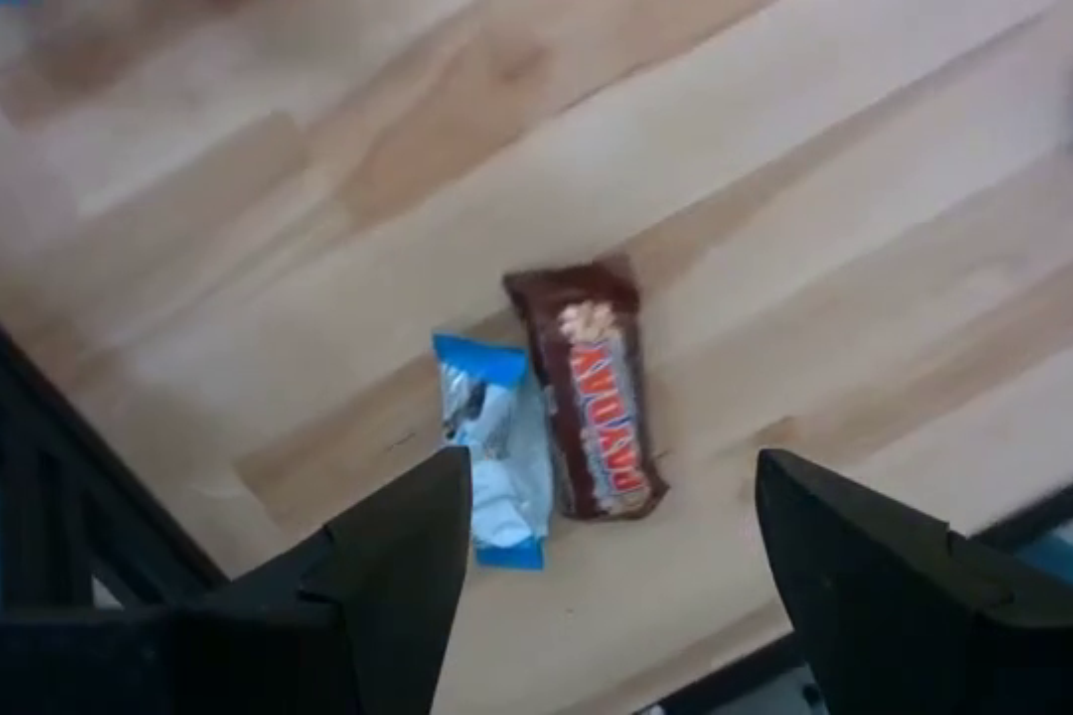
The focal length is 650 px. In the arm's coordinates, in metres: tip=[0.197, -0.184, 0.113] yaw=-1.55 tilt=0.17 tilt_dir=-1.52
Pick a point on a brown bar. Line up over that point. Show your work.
Brown bar: pixel (589, 388)
Spot straight below the gripper: (533, 312)
Gap right in the image ~ 0.016 m
Gap up in the image ~ -0.024 m
Image right, in the arm's axes = (cos(yaw), sin(yaw)) = (cos(-1.55), sin(-1.55)) = (0.021, -1.000)
Image up, in the arm's axes = (-sin(yaw), cos(yaw)) = (1.000, 0.021)
Move = gap right * image right + gap up * image up = 0.016 * (0.021, -1.000) + (-0.024) * (1.000, 0.021) = (-0.024, -0.017) m
Goal = tip + move = (0.197, -0.184) + (-0.024, -0.017) = (0.173, -0.201) m
Distance to move = sqrt((-0.024)**2 + (-0.017)**2) = 0.029 m
Lined up before the move (within 0.02 m)? 0.029 >= 0.02, so no
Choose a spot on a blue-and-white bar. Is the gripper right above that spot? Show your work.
Blue-and-white bar: pixel (493, 447)
Spot straight below the gripper: (533, 312)
Gap right in the image ~ -0.015 m
Gap up in the image ~ -0.044 m
Image right, in the arm's axes = (cos(yaw), sin(yaw)) = (cos(-1.55), sin(-1.55)) = (0.021, -1.000)
Image up, in the arm's axes = (-sin(yaw), cos(yaw)) = (1.000, 0.021)
Move = gap right * image right + gap up * image up = -0.015 * (0.021, -1.000) + (-0.044) * (1.000, 0.021) = (-0.044, 0.014) m
Goal = tip + move = (0.197, -0.184) + (-0.044, 0.014) = (0.153, -0.170) m
Distance to move = sqrt((-0.044)**2 + 0.014**2) = 0.046 m
Lined up (within 0.02 m)? 0.046 >= 0.02, so no
